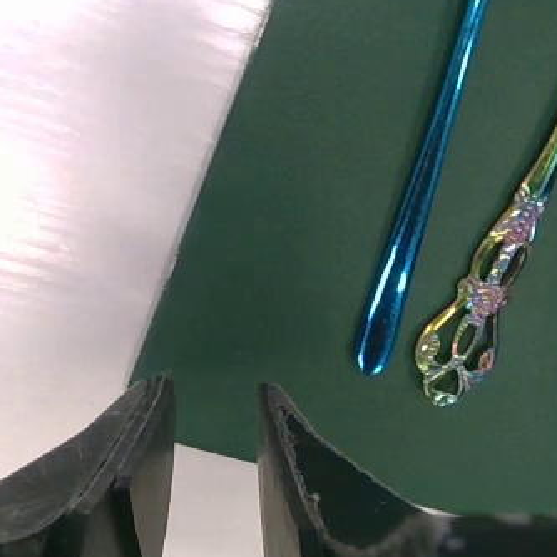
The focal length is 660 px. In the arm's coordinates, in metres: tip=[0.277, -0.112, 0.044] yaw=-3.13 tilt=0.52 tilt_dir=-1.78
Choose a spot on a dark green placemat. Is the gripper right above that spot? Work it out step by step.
Dark green placemat: pixel (263, 298)
Going straight down, the gripper lands at: (203, 329)
Gap right in the image ≈ 0.017 m
Gap up in the image ≈ 0.008 m
Image right, in the arm's axes = (cos(yaw), sin(yaw)) = (cos(-3.13), sin(-3.13)) = (-1.000, -0.012)
Image up, in the arm's axes = (-sin(yaw), cos(yaw)) = (0.012, -1.000)
Move = gap right · image right + gap up · image up = 0.017 · (-1.000, -0.012) + 0.008 · (0.012, -1.000) = (-0.017, -0.008) m
Goal = tip + move = (0.277, -0.112) + (-0.017, -0.008) = (0.260, -0.120) m
Length of the move = √((-0.017)² + (-0.008)²) = 0.019 m
Lined up (within 0.02 m)? 0.019 < 0.02, so yes
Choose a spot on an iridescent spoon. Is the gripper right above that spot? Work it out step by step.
Iridescent spoon: pixel (470, 318)
Going straight down, the gripper lands at: (203, 329)
Gap right in the image ≈ 0.078 m
Gap up in the image ≈ 0.000 m
Image right, in the arm's axes = (cos(yaw), sin(yaw)) = (cos(-3.13), sin(-3.13)) = (-1.000, -0.012)
Image up, in the arm's axes = (-sin(yaw), cos(yaw)) = (0.012, -1.000)
Move = gap right · image right + gap up · image up = 0.078 · (-1.000, -0.012) + 0.000 · (0.012, -1.000) = (-0.078, -0.001) m
Goal = tip + move = (0.277, -0.112) + (-0.078, -0.001) = (0.199, -0.113) m
Length of the move = √((-0.078)² + (-0.001)²) = 0.078 m
Lined up (within 0.02 m)? 0.078 ≥ 0.02, so no
